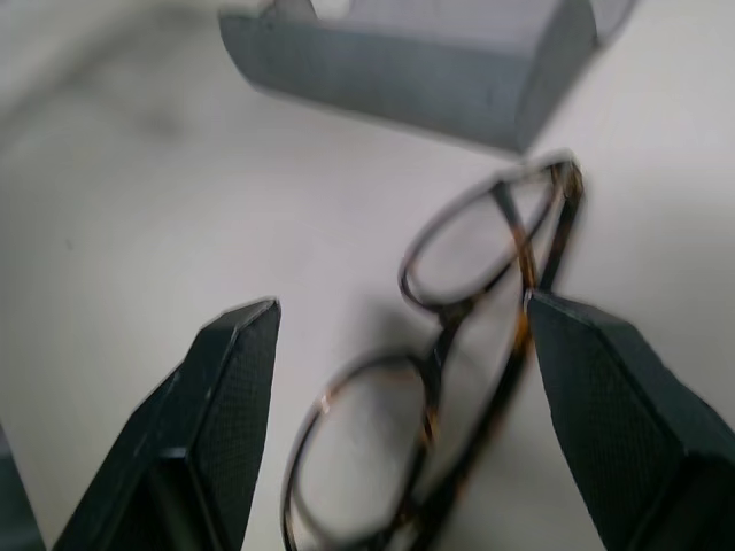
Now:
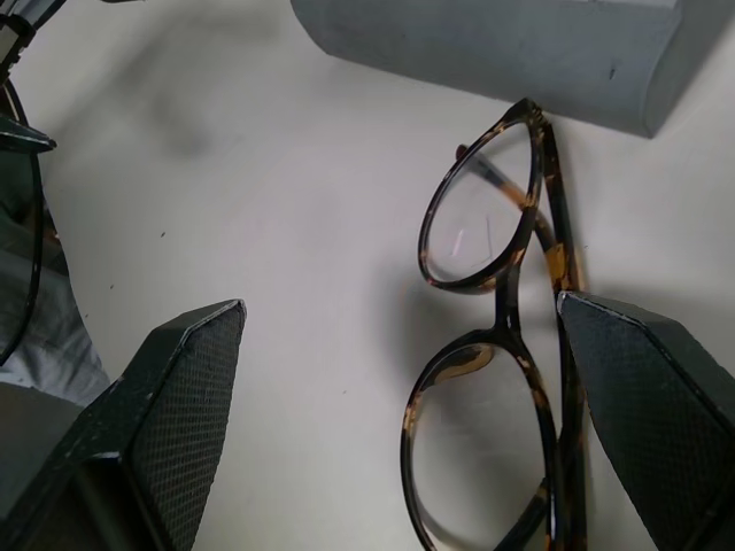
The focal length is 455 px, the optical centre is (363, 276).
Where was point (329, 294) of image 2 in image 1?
[246, 290]
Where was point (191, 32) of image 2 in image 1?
[116, 59]
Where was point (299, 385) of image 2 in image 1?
hidden
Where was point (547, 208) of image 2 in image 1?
moved
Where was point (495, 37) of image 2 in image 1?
[400, 70]
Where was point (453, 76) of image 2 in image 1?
[365, 104]
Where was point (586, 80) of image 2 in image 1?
[471, 107]
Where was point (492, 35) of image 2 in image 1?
[397, 68]
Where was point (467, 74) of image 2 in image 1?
[378, 102]
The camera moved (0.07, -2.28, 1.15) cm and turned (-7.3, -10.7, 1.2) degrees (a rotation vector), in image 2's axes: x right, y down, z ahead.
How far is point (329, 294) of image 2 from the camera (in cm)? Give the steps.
In image 1: (246, 290)
Lens distortion: small
Without the rotation = (246, 290) rotated by (7.3, 10.7, -1.2) degrees = (333, 234)
Parallax in y = 234 − 294 = -60 px
Pixels from centre = 234 − 276 = -42 px
Depth = (focal length × move down − pixels from centre × move ahead) ÷ parallax = (455 × (-2.28) − (-42) × 1.15) ÷ (-60) = (-1037.4 − (-48.3)) ÷ (-60) = -989.1 ÷ (-60) = 16.5 cm
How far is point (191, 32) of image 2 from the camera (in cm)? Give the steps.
In image 1: (116, 59)
Lens distortion: small
Without the rotation = (116, 59) rotated by (7.3, 10.7, -1.2) degrees = (200, 9)
Parallax in y = 9 − 32 = -23 px
Pixels from centre = 9 − 276 = -267 px
Depth = (focal length × move down − pixels from centre × move ahead) ÷ parallax = (455 × (-2.28) − (-267) × 1.15) ÷ (-23) = (-1037.4 − (-307.05)) ÷ (-23) = -730.35 ÷ (-23) = 31.8 cm
